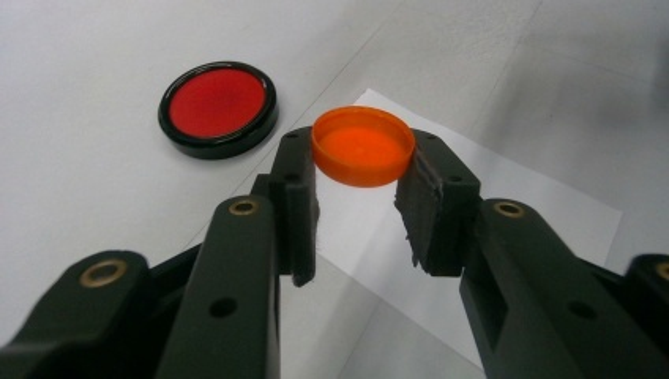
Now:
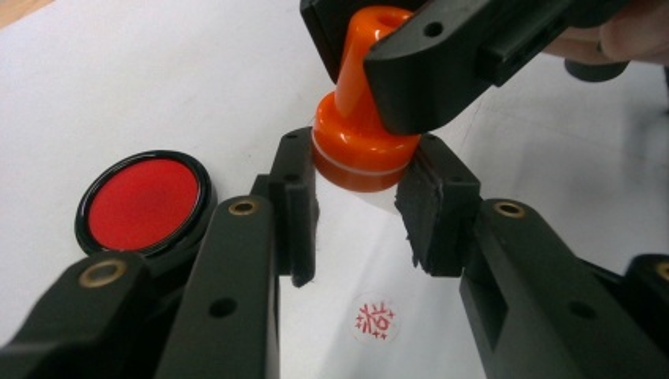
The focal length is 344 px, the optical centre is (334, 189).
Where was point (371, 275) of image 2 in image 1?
hidden
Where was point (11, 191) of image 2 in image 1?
[99, 91]
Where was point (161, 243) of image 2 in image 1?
[235, 134]
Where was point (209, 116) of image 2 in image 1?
[271, 40]
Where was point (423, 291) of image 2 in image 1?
hidden
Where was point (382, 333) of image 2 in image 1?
hidden
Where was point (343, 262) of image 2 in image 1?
hidden
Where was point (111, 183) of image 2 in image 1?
[188, 85]
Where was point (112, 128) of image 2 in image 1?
[183, 45]
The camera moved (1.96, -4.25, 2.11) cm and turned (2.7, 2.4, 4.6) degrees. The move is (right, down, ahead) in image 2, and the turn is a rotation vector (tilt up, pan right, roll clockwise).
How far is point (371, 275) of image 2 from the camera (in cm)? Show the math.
In image 1: hidden, so can't triangulate
Estimated depth ≈ 16.4 cm
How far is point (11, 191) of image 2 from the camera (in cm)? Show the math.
In image 1: (99, 91)
Lens distortion: small
Without the rotation = (99, 91) rotated by (-2.7, -2.4, -4.6) degrees = (73, 126)
Shift in y = 126 - 191 = -65 px
Pixels from centre = 126 - 189 = -63 px
Depth = (focal length × move down - pixels from centre × move ahead) / shift = (344 × (-4.25) - (-63) × 2.11) / (-65) = (-1462 - (-132.93)) / (-65) = -1329.07 / (-65) = 20.4 cm
